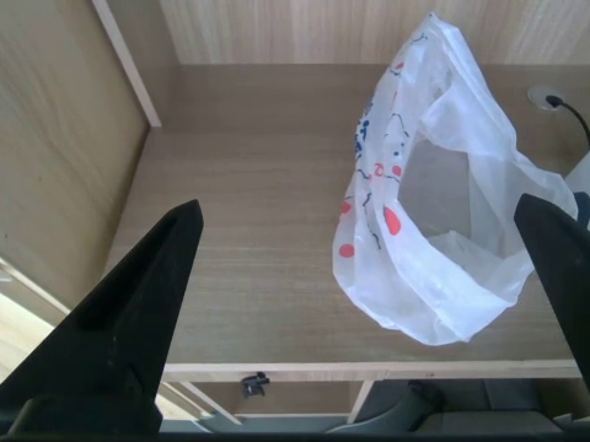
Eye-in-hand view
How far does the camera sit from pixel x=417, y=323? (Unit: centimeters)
37 centimeters
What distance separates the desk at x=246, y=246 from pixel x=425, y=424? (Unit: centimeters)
81 centimeters
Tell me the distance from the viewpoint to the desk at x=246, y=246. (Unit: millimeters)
469 millimeters
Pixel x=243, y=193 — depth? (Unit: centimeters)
51 centimeters
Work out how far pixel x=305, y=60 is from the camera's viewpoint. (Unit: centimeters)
65 centimeters
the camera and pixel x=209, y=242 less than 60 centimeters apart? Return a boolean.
true
